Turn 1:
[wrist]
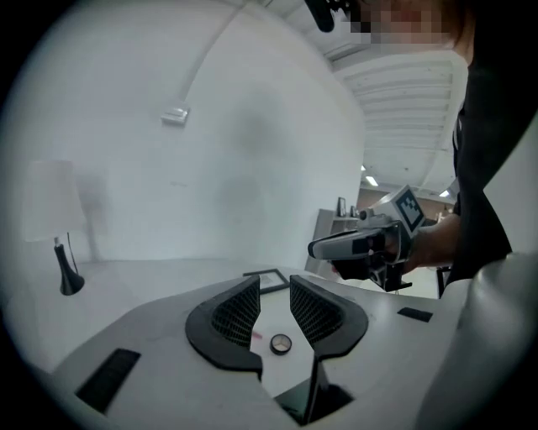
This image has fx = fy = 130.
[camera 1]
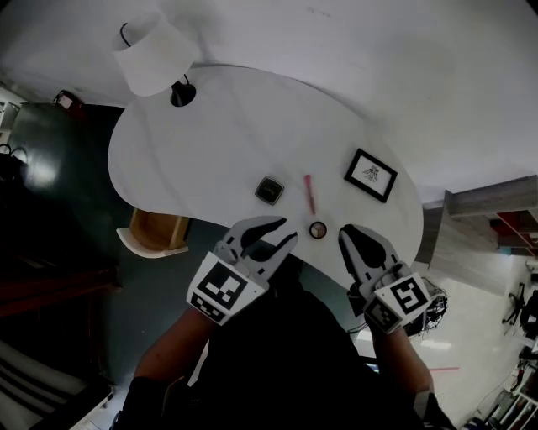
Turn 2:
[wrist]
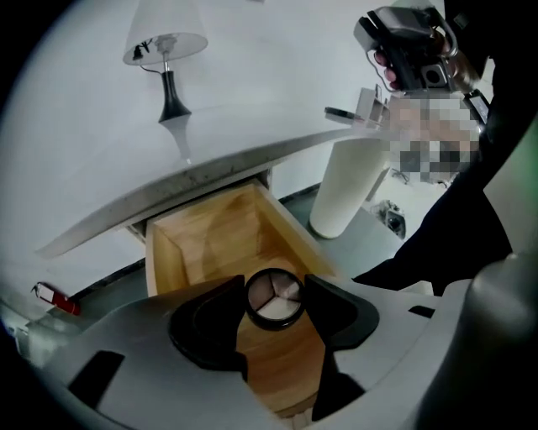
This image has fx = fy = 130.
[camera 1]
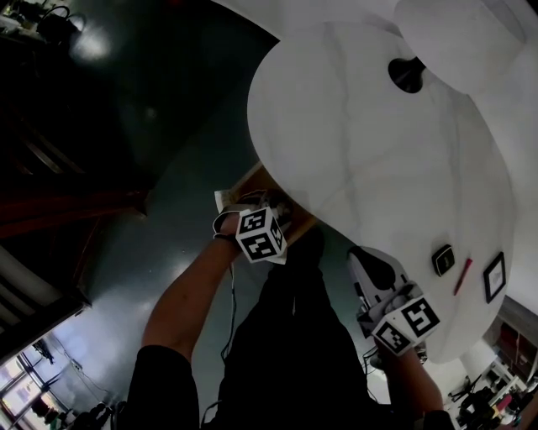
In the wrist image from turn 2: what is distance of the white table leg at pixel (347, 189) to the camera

0.574 m.

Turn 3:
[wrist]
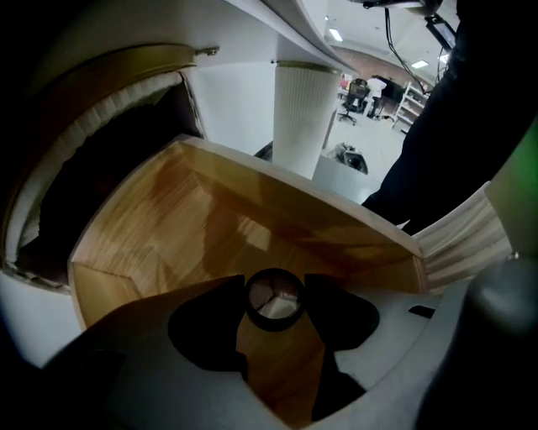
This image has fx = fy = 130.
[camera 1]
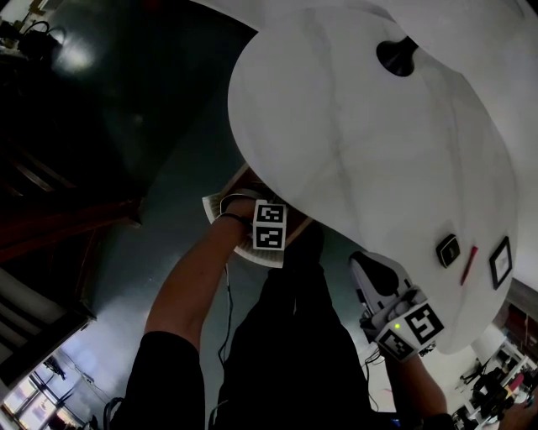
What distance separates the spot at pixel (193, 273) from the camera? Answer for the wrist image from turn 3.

0.140 m.

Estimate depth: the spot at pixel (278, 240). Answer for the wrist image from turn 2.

0.251 m.

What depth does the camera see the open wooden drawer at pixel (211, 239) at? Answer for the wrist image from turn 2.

0.263 m.

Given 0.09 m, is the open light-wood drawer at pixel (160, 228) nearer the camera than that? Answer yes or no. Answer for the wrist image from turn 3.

No.

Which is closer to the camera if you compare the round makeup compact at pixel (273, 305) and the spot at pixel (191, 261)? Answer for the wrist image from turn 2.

The round makeup compact at pixel (273, 305).

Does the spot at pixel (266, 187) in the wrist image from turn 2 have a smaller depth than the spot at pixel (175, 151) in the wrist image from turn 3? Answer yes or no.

No.

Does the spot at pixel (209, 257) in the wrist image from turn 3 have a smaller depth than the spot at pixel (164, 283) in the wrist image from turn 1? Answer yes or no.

Yes.

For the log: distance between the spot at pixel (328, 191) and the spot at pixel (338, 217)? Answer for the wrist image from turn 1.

0.278 m.

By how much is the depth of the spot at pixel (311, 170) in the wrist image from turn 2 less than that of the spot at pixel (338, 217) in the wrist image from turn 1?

0.208 m.

